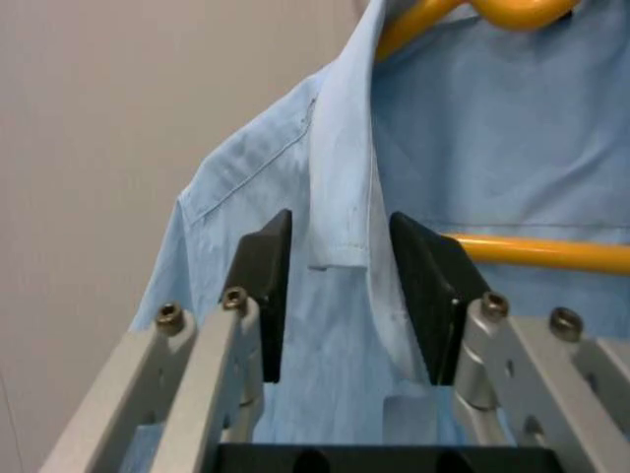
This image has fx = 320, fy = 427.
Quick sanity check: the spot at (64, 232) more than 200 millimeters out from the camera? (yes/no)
yes
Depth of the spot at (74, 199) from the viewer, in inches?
Roughly 15.6 inches.
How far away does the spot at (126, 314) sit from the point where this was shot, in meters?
Roughly 0.422 meters.
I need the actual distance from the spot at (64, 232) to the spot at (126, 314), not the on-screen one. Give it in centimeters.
I'd say 10.6 centimeters.
